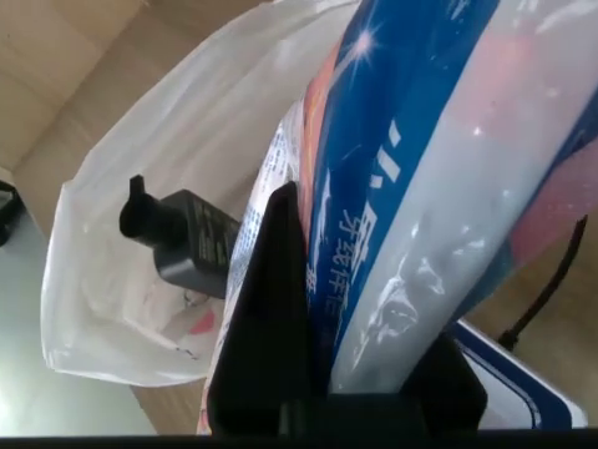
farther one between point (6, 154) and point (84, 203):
point (6, 154)
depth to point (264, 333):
7.3cm
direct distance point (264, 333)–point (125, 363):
24.6cm
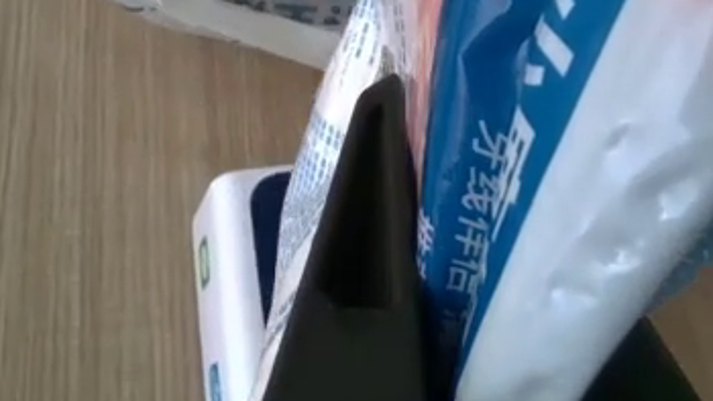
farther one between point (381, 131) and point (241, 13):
point (241, 13)
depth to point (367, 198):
8.7cm
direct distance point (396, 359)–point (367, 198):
2.3cm
